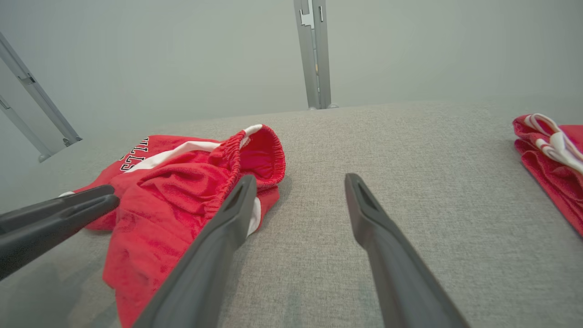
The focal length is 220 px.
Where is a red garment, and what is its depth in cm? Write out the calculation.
Pixel: (173, 179)
Edges: (107, 255), (273, 131)
Size in the image = sqrt((273 - 107)^2 + (255 - 131)^2) = 207 px
Actual size ≈ 15.5 cm
Distance = focal length * actual size / size in the image = 220 * 15.5 / 207 = 16.5 cm
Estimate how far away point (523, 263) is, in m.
0.145
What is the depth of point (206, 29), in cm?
62.1
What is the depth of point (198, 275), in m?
0.062
